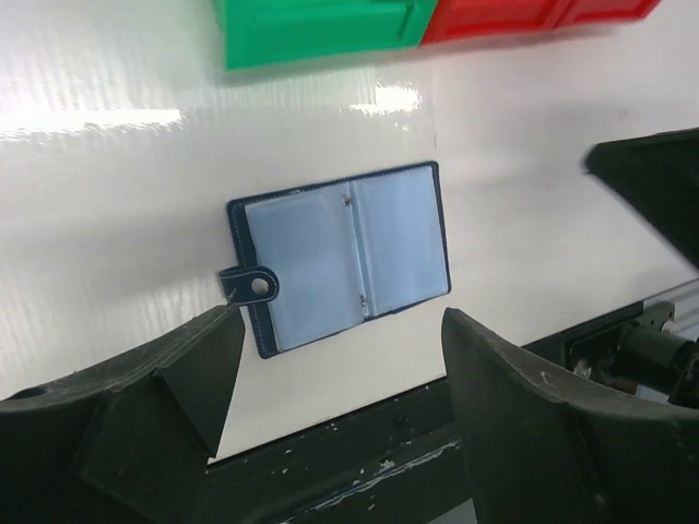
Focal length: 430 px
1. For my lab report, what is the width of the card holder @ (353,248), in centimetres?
Roughly 9.9 centimetres.
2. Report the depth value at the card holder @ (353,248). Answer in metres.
Roughly 0.288 metres from the viewpoint.
